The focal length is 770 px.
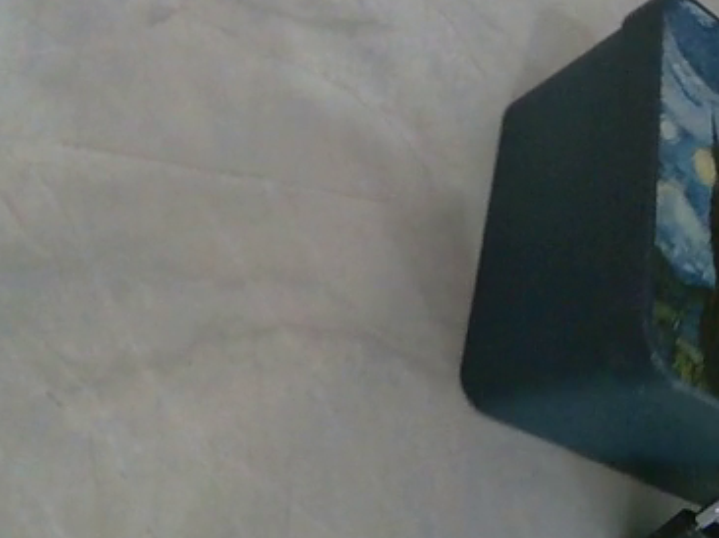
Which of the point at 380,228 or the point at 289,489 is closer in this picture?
the point at 289,489

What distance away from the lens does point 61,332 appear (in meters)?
0.18

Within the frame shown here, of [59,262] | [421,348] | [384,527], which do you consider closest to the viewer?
[59,262]

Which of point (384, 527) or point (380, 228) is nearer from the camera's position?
point (384, 527)

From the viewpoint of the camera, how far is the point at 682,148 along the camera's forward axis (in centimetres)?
20.8

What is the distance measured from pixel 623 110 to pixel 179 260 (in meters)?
0.13

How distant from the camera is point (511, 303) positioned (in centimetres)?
23.2

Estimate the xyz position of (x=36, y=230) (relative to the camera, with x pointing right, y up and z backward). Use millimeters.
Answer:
(-79, 9, -188)

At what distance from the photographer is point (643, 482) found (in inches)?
10.37

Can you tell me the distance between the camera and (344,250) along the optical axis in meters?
0.23

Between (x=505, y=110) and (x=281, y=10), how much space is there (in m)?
0.09

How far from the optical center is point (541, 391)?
212mm

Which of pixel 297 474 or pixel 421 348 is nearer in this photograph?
pixel 297 474

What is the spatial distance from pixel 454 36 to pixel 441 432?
147mm

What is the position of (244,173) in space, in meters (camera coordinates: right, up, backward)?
(-0.033, 0.028, -0.223)

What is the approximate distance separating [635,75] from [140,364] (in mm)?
160

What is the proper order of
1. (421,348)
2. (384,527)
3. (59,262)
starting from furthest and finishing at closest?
(421,348) > (384,527) > (59,262)

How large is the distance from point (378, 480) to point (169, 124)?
0.12 m

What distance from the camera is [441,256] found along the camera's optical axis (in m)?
0.25

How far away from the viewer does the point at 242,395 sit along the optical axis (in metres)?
0.20

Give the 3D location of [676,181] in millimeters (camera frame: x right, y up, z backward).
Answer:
(84, 23, -202)

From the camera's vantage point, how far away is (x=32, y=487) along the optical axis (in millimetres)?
172

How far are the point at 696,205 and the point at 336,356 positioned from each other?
0.11 m
